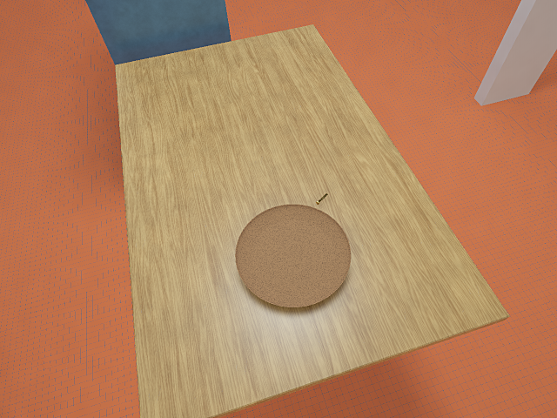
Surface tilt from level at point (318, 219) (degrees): 25
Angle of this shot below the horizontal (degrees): 55
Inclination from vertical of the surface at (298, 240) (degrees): 90
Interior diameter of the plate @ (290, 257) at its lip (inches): 9
